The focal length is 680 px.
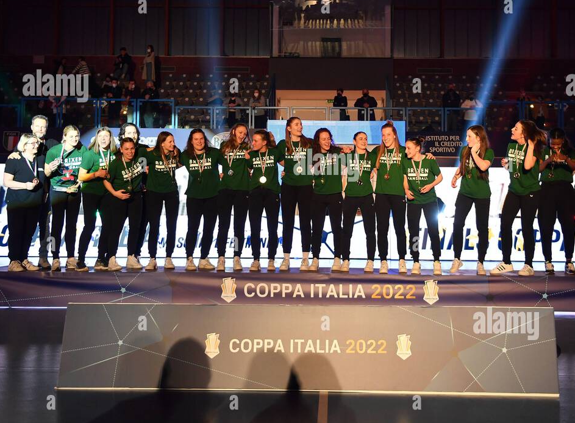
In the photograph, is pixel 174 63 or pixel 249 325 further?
pixel 174 63

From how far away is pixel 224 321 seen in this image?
479 cm

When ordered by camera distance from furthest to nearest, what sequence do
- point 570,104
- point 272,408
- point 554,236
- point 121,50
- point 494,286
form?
point 121,50 → point 570,104 → point 554,236 → point 494,286 → point 272,408

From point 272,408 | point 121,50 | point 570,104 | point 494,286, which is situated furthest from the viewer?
point 121,50

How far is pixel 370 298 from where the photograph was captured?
768 centimetres

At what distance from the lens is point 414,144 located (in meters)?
7.76

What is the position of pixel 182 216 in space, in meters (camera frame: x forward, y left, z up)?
(13.07, 1.98, -0.08)

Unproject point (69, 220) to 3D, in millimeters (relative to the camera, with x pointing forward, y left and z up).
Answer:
(8259, 2572, -102)

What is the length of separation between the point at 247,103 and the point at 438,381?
17.0m

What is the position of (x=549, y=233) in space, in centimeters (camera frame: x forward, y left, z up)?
(779, -304, -26)

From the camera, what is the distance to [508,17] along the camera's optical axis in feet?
73.0

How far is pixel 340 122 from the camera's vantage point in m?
14.9

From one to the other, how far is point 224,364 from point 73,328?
3.54ft

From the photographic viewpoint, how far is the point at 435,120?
15872 millimetres

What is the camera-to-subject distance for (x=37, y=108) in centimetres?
1638

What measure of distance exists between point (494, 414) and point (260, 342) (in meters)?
1.62

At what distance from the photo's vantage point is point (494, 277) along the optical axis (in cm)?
758

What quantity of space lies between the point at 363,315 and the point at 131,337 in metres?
1.61

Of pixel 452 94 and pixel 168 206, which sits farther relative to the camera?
pixel 452 94

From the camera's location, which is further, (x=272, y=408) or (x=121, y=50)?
(x=121, y=50)

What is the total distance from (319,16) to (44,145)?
1132 cm

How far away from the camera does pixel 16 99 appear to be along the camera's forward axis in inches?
862

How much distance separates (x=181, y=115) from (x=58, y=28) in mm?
6494
